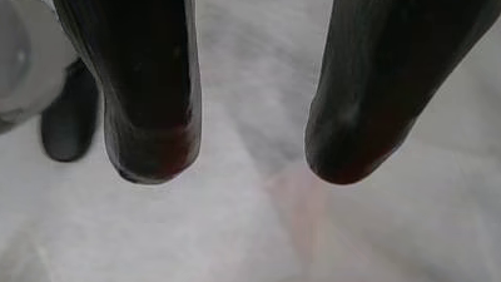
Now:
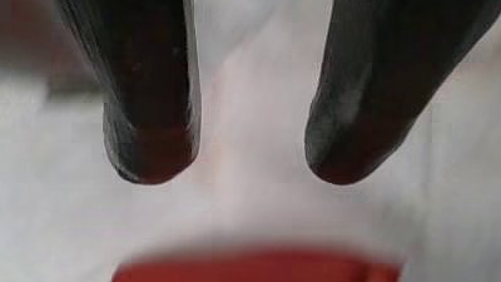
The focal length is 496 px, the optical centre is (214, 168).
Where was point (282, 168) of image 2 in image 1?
[376, 244]
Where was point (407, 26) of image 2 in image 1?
on the gripper
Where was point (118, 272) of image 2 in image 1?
out of view
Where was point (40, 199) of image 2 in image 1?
[131, 237]
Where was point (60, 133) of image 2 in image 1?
hidden
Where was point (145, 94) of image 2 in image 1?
on the gripper
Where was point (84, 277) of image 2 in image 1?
out of view
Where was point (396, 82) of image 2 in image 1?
on the gripper
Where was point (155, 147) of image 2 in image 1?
on the gripper
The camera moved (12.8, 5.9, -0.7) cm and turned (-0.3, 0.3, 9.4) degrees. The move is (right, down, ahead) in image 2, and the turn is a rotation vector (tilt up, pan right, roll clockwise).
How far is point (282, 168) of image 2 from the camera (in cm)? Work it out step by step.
Same point in image 1: (376, 244)
Lens distortion: small
With the camera's turn undone = (376, 244) rotated by (0.3, -0.3, -9.4) degrees = (383, 214)
Disparity in x = 383 − 282 = 101 px
Pixels from centre = 383 − 214 = 169 px
Depth = (focal length × move right − pixels from centre × move ahead) / disparity = (496 × 12.8 − 169 × (-0.7)) / 101 = (6348.8 − (-118.3)) / 101 = 6467.1 / 101 = 64.0 cm
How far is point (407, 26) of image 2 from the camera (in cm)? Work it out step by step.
Same point in image 1: it moves with the camera, so can't triangulate
Depth by eye ≈ 6.0 cm
